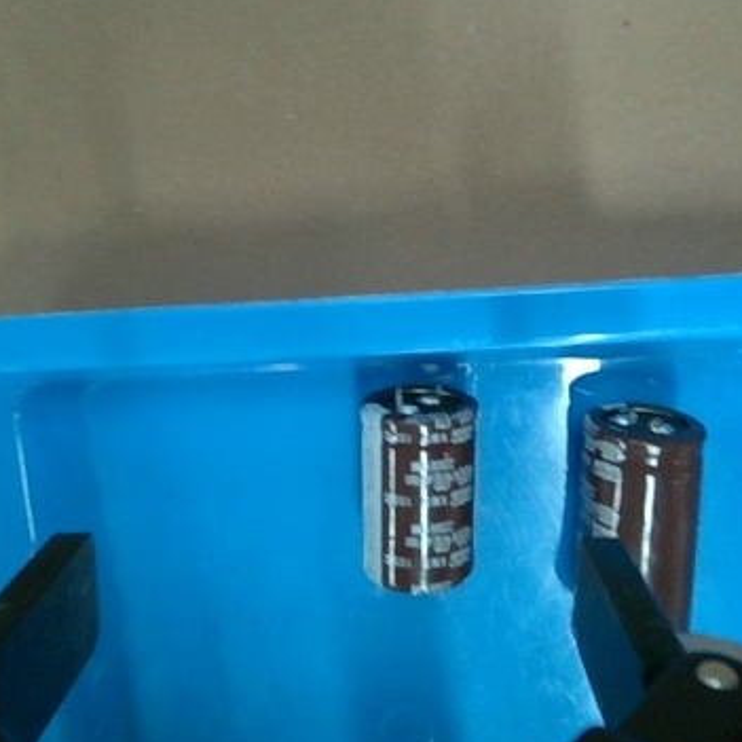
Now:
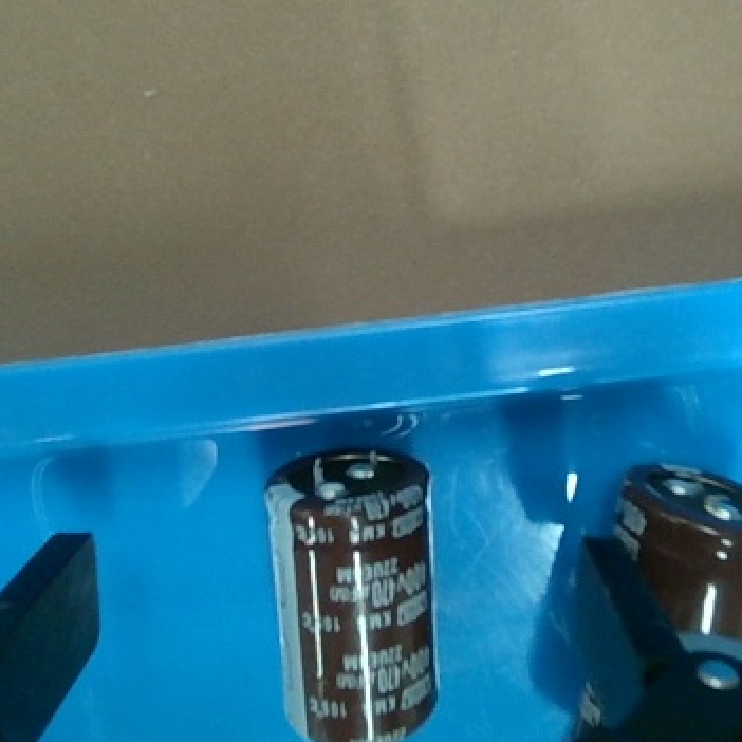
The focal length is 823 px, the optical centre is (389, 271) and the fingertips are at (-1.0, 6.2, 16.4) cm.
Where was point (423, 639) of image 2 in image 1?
[467, 520]
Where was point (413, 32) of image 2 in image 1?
[485, 84]
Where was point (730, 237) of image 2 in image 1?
[712, 246]
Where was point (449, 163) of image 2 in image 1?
[506, 180]
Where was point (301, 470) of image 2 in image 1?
[387, 396]
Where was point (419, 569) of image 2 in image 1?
[468, 469]
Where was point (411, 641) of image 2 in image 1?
[458, 519]
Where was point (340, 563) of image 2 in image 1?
[413, 458]
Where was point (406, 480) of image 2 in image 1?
[463, 406]
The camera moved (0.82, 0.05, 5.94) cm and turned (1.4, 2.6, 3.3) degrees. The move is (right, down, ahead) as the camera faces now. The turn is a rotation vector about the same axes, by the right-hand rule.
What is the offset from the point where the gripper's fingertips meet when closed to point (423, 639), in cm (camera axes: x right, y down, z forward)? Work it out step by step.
Match in image 1: (467, 520)
Lens distortion: small
Corrected for the turn = (467, 520) rotated by (-1.4, -2.6, -3.3) degrees = (445, 537)
Parallax in y = 537 - 639 = -102 px
Pixels from centre = 537 - 271 = 266 px
Depth = (focal length * move down - pixels from centre * move ahead) / parallax = (823 * 0.05 - 266 * 5.94) / (-102) = (41.15 - 1580.04) / (-102) = -1538.89 / (-102) = 15.1 cm
Right of the camera = (x - centre x) * depth / focal length = (423 - 389) * 15.1 / 823 = 0.6 cm
Down from the camera = (y - centre y) * depth / focal length = (639 - 271) * 15.1 / 823 = 6.8 cm
Offset = (right, down, depth) - fingertips = (0.6, 6.8, 15.1) - (-1.0, 6.2, 16.4) = (1.6, 0.6, -1.3) cm
Is that point where the fingertips would close? yes
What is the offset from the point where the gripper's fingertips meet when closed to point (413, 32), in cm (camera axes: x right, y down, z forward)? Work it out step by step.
Match in image 1: (485, 84)
Lens distortion: small
Corrected for the turn = (485, 84) rotated by (-1.4, -2.6, -3.3) degrees = (437, 102)
Parallax in y = 102 - 32 = 70 px
Pixels from centre = 102 - 271 = -169 px
Depth = (focal length * move down - pixels from centre * move ahead) / parallax = (823 * 0.05 - (-169) * 5.94) / 70 = (41.15 - (-1003.86)) / 70 = 1045.01 / 70 = 14.9 cm
Right of the camera = (x - centre x) * depth / focal length = (413 - 389) * 14.9 / 823 = 0.4 cm
Down from the camera = (y - centre y) * depth / focal length = (32 - 271) * 14.9 / 823 = -4.3 cm
Offset = (right, down, depth) - fingertips = (0.4, -4.3, 14.9) - (-1.0, 6.2, 16.4) = (1.4, -10.5, -1.5) cm
Is that point where the fingertips would close? no
